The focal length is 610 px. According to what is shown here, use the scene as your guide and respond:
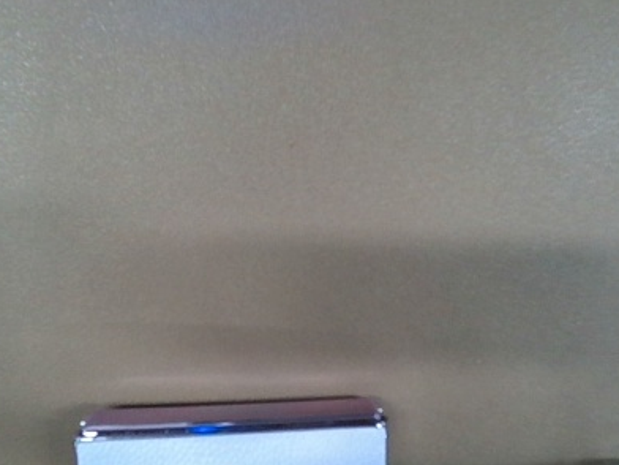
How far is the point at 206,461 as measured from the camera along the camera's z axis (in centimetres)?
14.2

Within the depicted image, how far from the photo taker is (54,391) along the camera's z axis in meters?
0.150

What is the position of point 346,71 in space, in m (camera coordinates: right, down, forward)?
(0.009, -0.038, 0.150)

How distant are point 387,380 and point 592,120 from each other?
0.083 meters

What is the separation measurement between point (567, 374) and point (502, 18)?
0.092m

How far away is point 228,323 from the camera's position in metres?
0.153

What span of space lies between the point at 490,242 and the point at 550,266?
17 mm

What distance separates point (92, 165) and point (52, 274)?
28mm

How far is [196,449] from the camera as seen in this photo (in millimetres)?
141

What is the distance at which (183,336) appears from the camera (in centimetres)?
15.2

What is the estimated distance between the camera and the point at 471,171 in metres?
0.155

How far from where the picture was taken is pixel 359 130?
0.152 m

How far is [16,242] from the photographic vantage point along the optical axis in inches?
5.75

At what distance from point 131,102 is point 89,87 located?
1.0cm

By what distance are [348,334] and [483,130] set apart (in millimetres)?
61

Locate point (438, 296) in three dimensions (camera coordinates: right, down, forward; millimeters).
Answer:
(33, 17, 157)

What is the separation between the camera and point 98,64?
5.70 inches

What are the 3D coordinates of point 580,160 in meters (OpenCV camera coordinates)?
(0.068, -0.018, 0.158)
